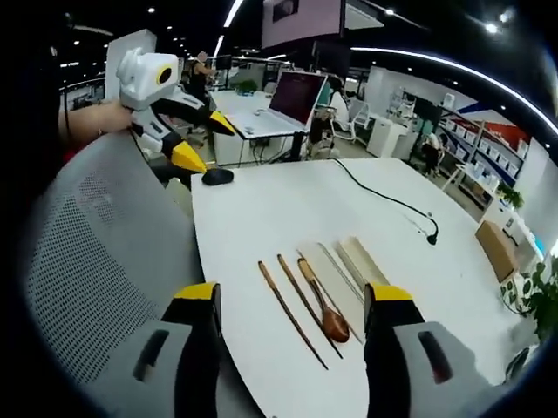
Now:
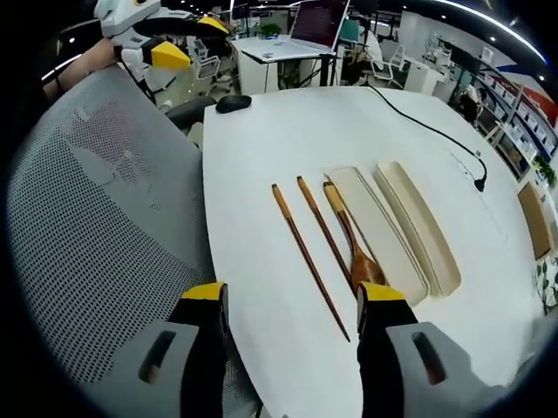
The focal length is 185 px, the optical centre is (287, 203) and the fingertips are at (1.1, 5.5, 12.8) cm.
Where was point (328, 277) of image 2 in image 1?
[307, 328]
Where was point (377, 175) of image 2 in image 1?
[339, 249]
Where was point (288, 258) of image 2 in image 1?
[276, 317]
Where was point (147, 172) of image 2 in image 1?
[150, 241]
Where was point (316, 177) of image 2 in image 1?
[291, 253]
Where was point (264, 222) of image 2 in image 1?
[255, 291]
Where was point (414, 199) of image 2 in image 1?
[369, 265]
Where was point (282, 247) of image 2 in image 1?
[270, 311]
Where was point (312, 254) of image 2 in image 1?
[293, 313]
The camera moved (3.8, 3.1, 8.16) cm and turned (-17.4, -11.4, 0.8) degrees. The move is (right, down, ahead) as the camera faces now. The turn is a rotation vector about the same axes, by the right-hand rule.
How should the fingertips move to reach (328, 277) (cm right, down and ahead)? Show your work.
Same point in image 1: (307, 328)
Lens distortion: too large to triangulate
Estimated depth: about 19.9 cm
Right of the camera: about 4.7 cm
Down from the camera: about 8.5 cm
Offset = (right, down, depth) - fingertips = (4.7, 8.5, 19.9) - (1.1, 5.5, 12.8) = (3.6, 3.0, 7.1) cm
Between the fingers? no
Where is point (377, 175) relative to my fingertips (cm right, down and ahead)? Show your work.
Same point in image 1: (339, 249)
Lens distortion: too large to triangulate
Estimated depth: about 28.9 cm
Right of the camera: about 15.5 cm
Down from the camera: about -4.9 cm
Offset = (right, down, depth) - fingertips = (15.5, -4.9, 28.9) - (1.1, 5.5, 12.8) = (14.4, -10.4, 16.1) cm
Between the fingers? no
